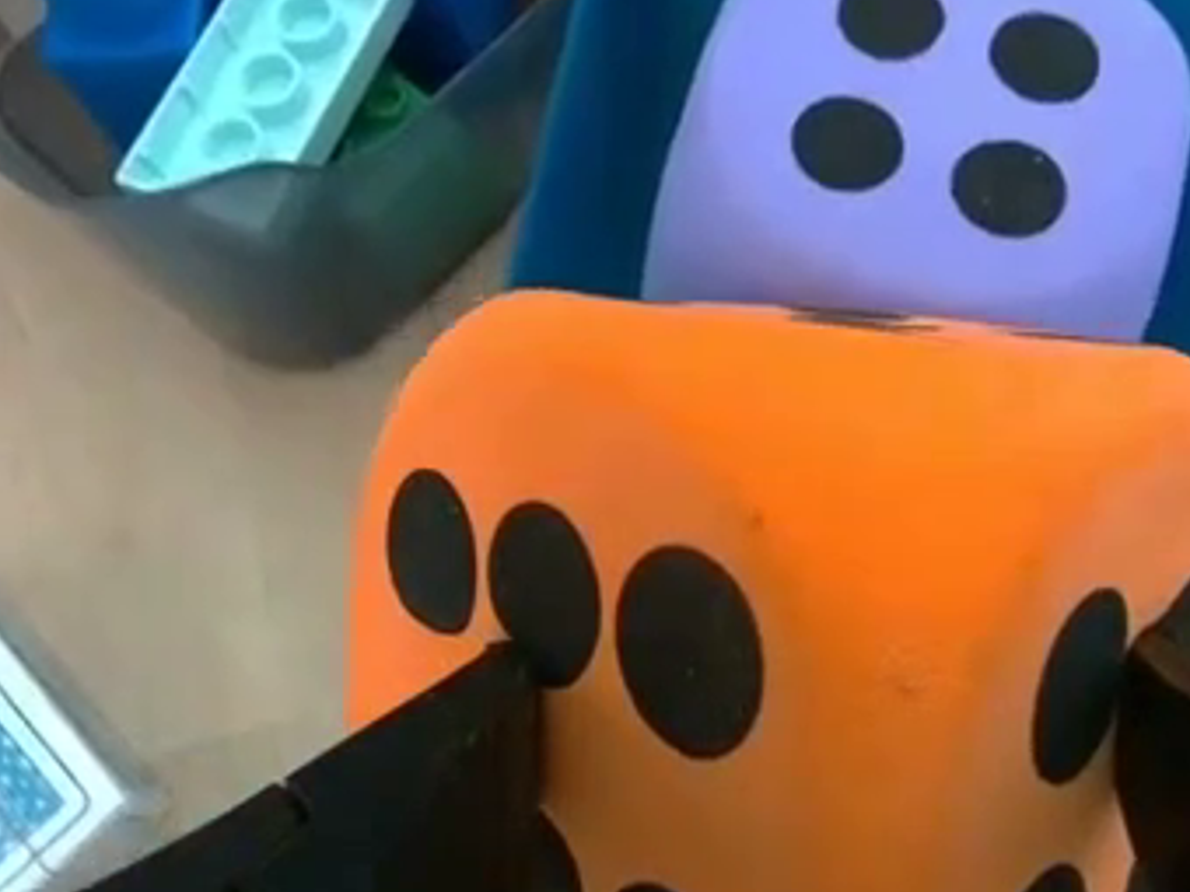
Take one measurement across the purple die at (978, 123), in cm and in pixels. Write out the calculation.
Real span ≈ 7.7 cm
Opposite edges: (688, 98), (1186, 141)
Span in the image = √((1186 − 688)² + (141 − 98)²) = 500 px
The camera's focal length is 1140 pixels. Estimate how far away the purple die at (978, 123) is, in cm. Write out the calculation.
Distance = focal length × real span ÷ span in the image = 1140 × 7.7 ÷ 500 = 17.6 cm
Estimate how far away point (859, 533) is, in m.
0.081
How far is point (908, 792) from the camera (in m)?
0.080
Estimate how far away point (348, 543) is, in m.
0.234
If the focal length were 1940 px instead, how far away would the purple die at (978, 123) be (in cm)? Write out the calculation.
Distance = focal length × real span ÷ span in the image = 1940 × 7.7 ÷ 500 = 29.9 cm
